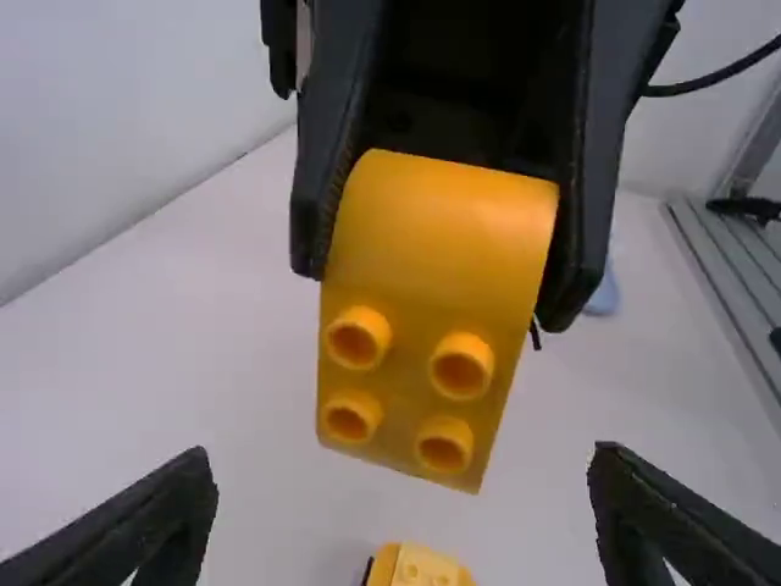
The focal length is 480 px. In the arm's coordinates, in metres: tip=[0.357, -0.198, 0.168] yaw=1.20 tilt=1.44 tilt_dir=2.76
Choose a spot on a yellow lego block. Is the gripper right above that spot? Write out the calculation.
Yellow lego block: at (441, 243)
Going straight down, the gripper lands at: (403, 470)
Error right in the picture ≈ 0.000 m
Error up in the picture ≈ 0.000 m
Picture right, in the arm's axes = (cos(yaw), sin(yaw)) = (cos(1.20), sin(1.20)) = (0.362, 0.932)
Picture up, in the arm's axes = (-sin(yaw), cos(yaw)) = (-0.932, 0.362)
Move = error right × picture right + error up × picture up = 0.000 × (0.362, 0.932) + 0.000 × (-0.932, 0.362) = (0.000, 0.000) m
Target = tip + move = (0.357, -0.198) + (0.000, 0.000) = (0.357, -0.198) m
Distance to move = √(0.000² + 0.000²) = 0.000 m
Lined up (within 0.02 m)? 0.000 < 0.02, so yes
